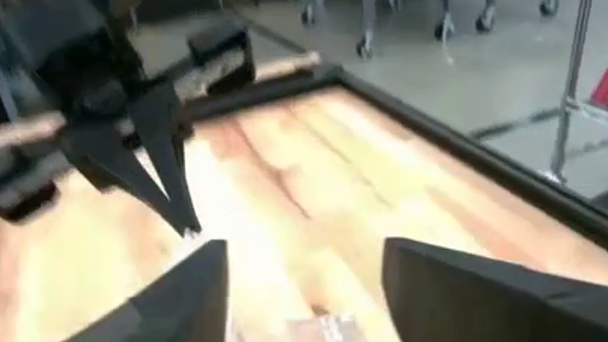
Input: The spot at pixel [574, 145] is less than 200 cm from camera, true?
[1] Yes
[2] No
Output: 1
